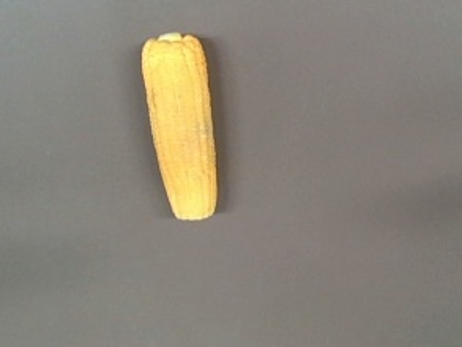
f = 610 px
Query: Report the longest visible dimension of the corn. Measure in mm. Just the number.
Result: 153
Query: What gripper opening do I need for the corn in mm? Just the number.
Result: 48
